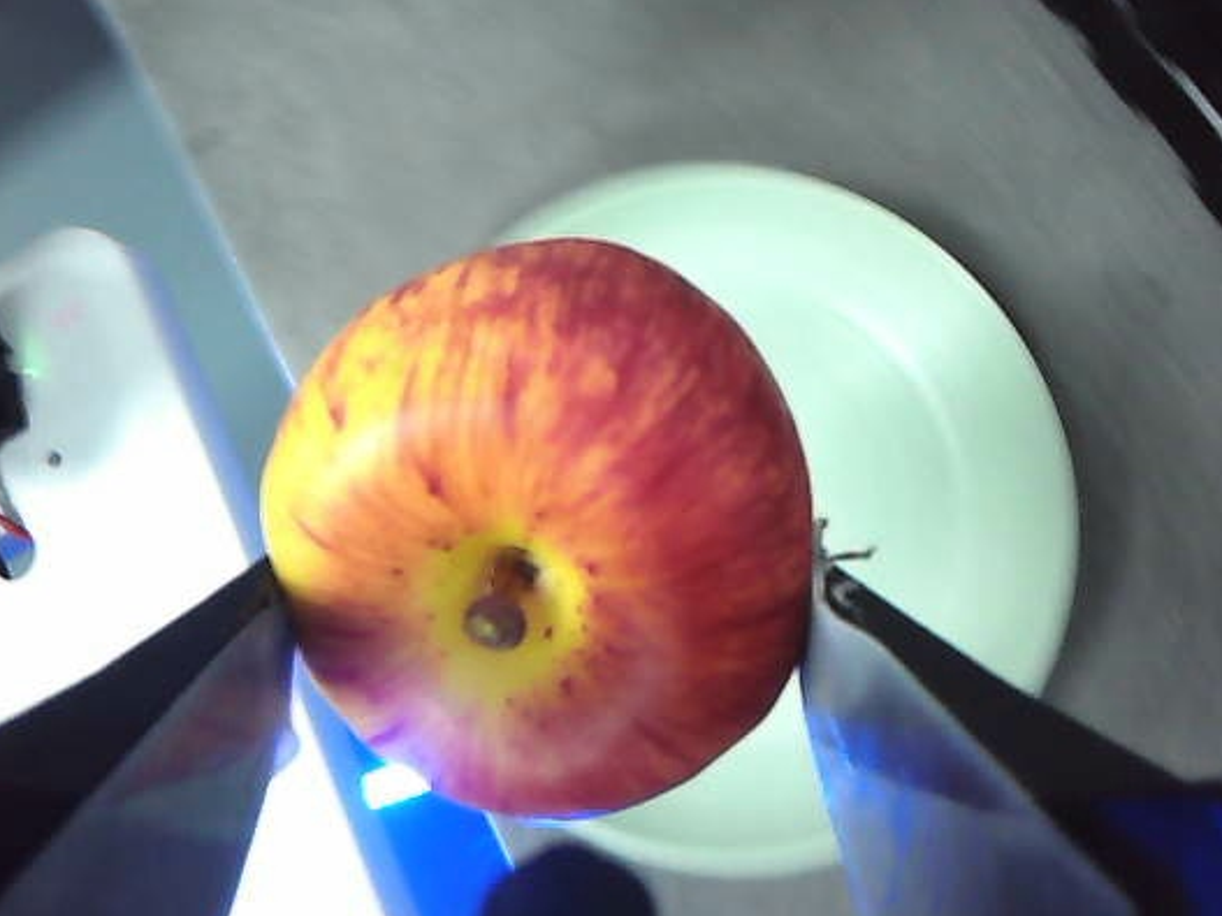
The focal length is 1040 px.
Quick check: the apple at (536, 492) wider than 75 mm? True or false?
false
